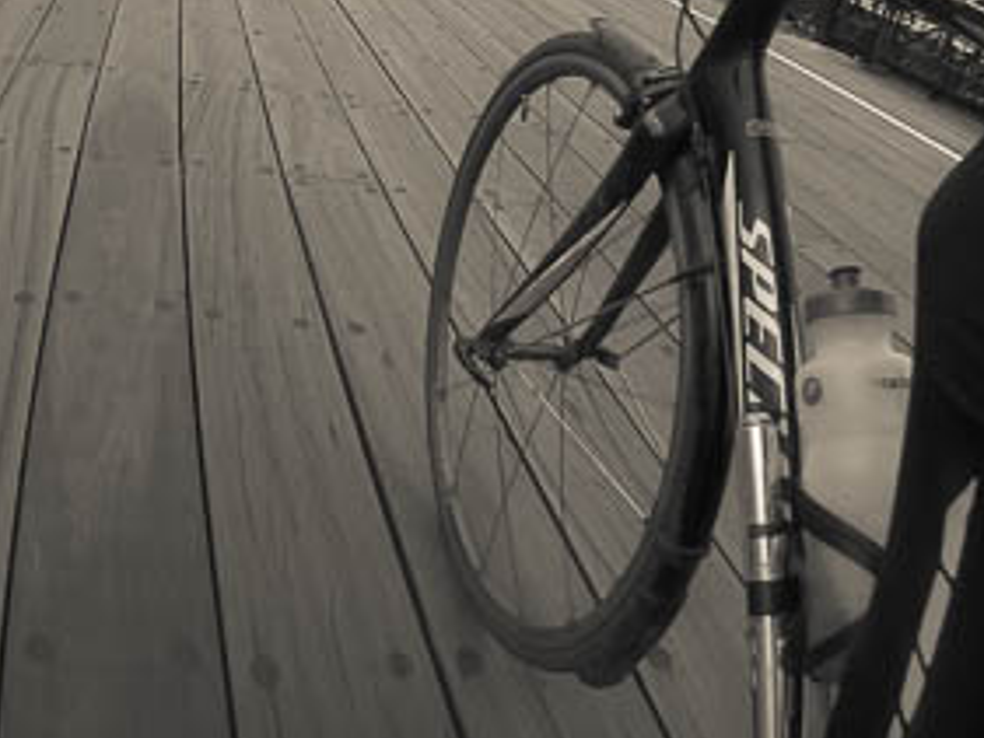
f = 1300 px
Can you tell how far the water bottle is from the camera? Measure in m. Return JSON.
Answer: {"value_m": 0.620}
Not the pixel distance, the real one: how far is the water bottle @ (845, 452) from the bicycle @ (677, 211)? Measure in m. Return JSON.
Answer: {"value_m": 0.182}
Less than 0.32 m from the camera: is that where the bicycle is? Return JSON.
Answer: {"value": false}
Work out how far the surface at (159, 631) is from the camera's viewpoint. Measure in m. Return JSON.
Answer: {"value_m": 0.866}
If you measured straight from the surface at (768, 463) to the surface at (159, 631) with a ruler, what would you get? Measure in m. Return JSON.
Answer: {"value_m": 0.433}
